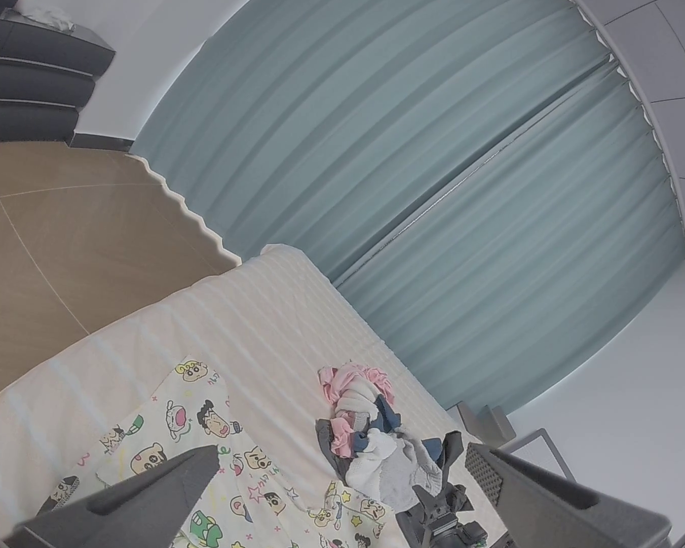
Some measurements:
Estimate the distance from the camera to the spot at pixel (x=408, y=450).
=> 51.3 centimetres.
depth from camera for the spot at pixel (x=381, y=451)
=> 44.9 centimetres.
I'd like the distance from the camera to the spot at pixel (x=545, y=240).
=> 135.8 centimetres.
Does the camera see the spot at pixel (x=313, y=131) at a greater distance than the spot at pixel (x=326, y=343)? (yes/no)
=> Yes.
